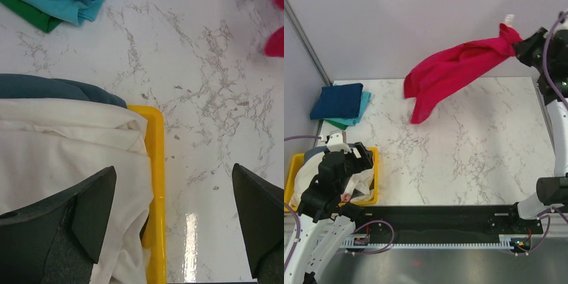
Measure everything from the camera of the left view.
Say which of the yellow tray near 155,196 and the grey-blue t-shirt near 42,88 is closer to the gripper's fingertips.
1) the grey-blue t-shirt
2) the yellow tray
2)
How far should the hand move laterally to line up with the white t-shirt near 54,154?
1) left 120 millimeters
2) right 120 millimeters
1)
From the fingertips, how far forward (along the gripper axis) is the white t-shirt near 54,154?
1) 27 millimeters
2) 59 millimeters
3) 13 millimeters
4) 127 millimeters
2)
